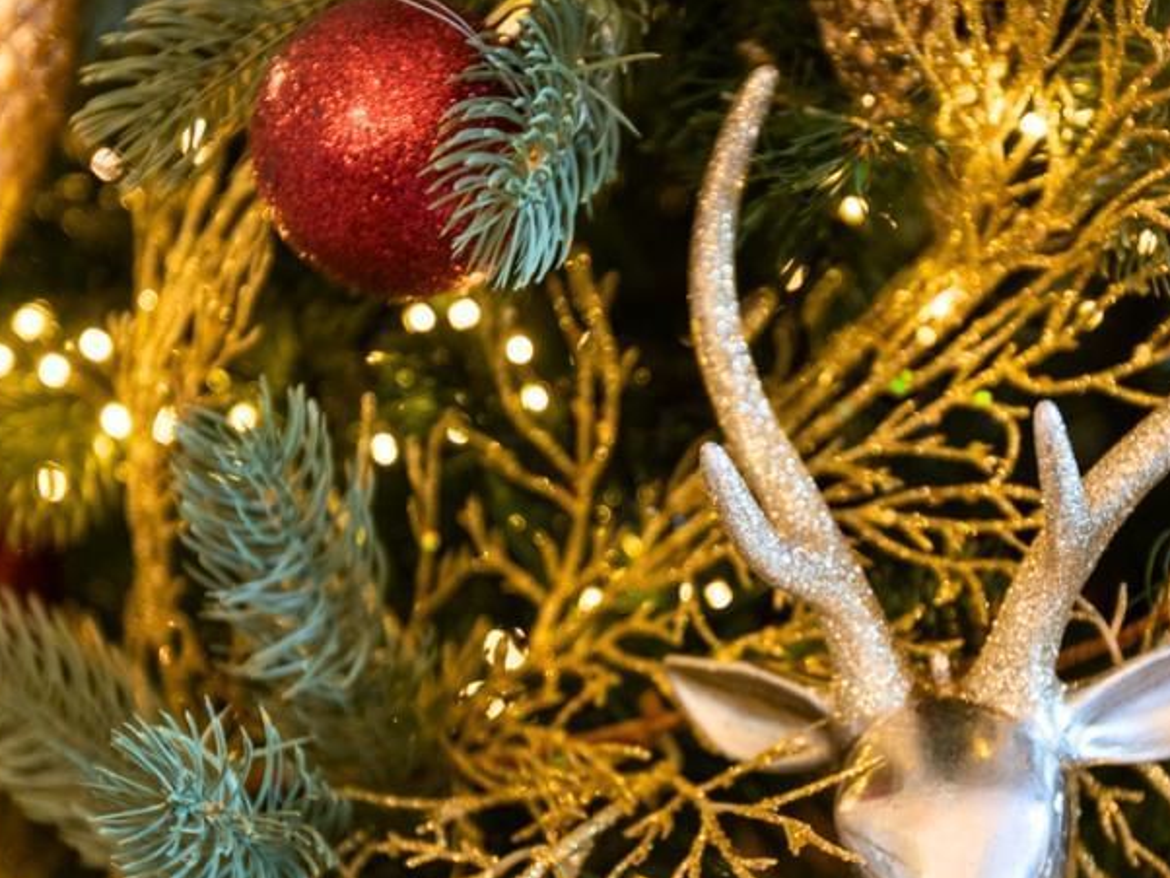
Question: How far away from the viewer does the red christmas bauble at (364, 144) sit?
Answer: Roughly 69.3 cm.

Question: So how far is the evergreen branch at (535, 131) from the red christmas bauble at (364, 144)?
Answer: Roughly 4.4 cm.

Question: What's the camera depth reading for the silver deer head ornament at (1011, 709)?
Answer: Roughly 70.2 cm.

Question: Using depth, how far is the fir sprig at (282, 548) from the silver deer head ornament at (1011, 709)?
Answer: Roughly 20.8 cm.

